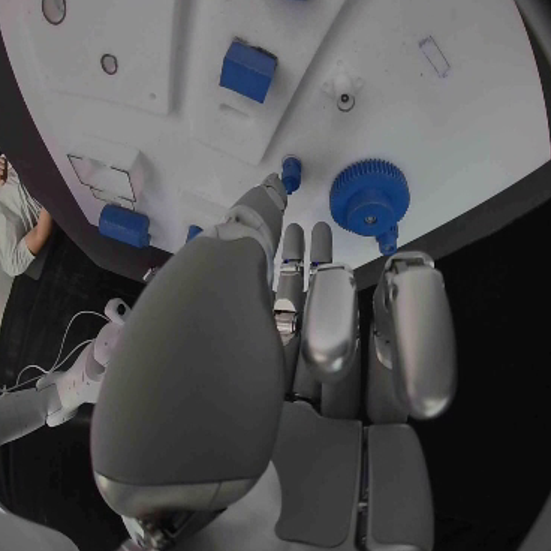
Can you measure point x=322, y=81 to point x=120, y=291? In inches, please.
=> Approximately 59.1 inches.
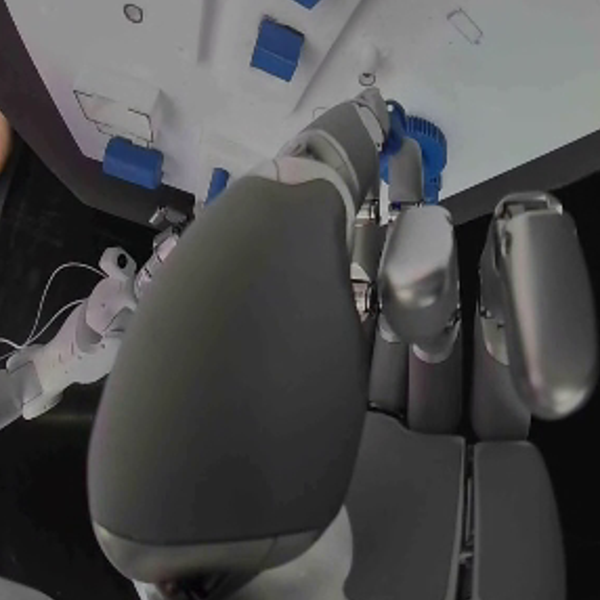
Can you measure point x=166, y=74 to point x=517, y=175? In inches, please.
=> Approximately 10.7 inches.
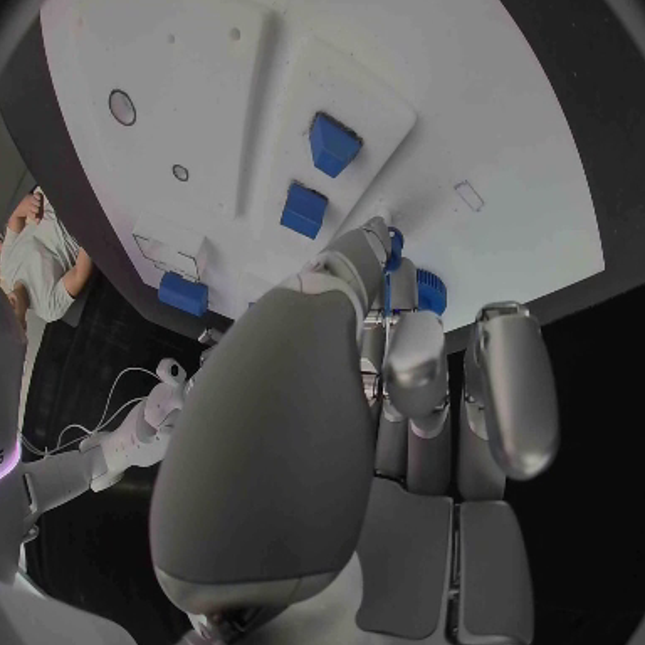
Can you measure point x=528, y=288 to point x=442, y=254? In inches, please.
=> Approximately 3.1 inches.
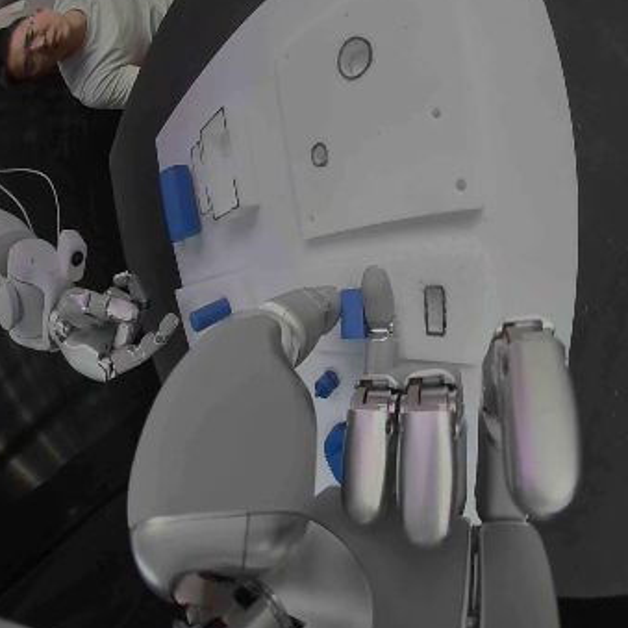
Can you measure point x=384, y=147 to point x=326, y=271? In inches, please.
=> Approximately 2.8 inches.
